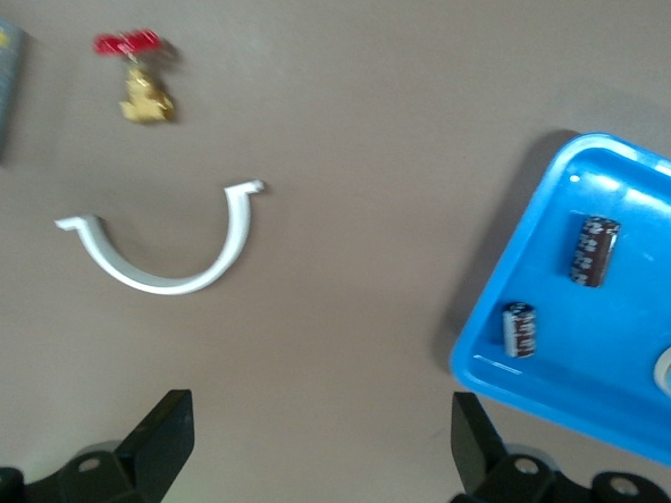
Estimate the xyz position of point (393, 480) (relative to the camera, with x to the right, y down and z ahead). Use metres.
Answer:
(0.067, 0.265, 0.506)

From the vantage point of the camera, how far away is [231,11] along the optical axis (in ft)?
1.260

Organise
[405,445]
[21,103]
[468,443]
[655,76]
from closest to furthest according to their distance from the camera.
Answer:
1. [468,443]
2. [655,76]
3. [21,103]
4. [405,445]

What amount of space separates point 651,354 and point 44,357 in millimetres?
651

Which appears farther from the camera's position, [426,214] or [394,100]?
[426,214]

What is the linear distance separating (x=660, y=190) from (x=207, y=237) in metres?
0.429

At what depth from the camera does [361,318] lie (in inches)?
17.87

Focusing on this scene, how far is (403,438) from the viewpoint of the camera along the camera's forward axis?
49.0 cm

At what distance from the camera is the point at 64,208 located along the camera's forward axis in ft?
1.473

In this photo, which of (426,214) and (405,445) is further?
(405,445)

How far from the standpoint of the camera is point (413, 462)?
497 millimetres

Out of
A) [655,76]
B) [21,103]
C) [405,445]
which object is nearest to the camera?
[655,76]

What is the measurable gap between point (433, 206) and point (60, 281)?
395mm

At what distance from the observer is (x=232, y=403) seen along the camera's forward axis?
496 mm

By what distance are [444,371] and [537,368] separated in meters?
0.096

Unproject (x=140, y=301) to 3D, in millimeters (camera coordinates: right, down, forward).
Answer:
(-206, 53, 471)

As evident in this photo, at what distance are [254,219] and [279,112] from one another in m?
0.104

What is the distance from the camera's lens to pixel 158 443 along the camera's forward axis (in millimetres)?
125

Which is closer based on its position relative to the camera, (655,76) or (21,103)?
(655,76)

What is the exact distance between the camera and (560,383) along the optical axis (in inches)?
17.80

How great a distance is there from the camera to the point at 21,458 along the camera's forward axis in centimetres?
54.2

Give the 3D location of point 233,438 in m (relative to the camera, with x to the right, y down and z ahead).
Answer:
(-0.117, 0.215, 0.509)

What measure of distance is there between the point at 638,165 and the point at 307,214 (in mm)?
296
